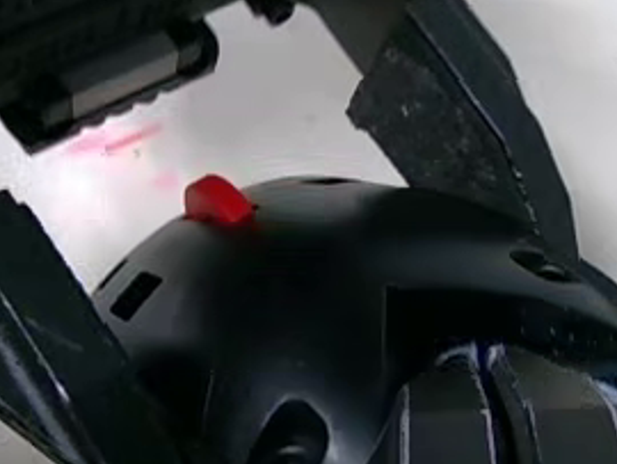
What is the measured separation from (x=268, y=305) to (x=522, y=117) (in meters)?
0.05

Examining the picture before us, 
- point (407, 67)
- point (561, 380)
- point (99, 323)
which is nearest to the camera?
point (561, 380)

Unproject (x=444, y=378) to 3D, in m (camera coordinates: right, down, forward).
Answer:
(0.014, 0.015, 0.087)

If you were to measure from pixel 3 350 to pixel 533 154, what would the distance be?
0.253 feet

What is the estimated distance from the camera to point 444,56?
0.13 meters

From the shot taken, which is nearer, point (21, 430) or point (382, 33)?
point (21, 430)

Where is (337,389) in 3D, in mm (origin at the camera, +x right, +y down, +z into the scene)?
(3, 18, 101)

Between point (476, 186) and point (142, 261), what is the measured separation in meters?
0.05

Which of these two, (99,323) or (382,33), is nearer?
(99,323)

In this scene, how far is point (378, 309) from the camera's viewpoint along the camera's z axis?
0.10 meters

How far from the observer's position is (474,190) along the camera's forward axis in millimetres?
135

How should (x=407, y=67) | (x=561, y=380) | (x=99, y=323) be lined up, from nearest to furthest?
(x=561, y=380)
(x=99, y=323)
(x=407, y=67)

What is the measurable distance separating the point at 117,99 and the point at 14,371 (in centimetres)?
5.8

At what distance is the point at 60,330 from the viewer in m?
0.10

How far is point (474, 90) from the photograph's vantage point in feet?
0.43

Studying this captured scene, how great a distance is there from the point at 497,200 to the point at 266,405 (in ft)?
0.17

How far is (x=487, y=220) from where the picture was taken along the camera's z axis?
126mm

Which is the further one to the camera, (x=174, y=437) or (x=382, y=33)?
(x=382, y=33)

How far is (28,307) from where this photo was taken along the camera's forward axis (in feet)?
0.33

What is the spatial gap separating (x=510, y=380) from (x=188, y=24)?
0.09m

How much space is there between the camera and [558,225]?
128mm

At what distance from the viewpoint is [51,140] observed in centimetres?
14.4

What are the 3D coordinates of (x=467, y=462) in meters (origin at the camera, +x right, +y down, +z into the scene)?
(0.012, 0.018, 0.068)
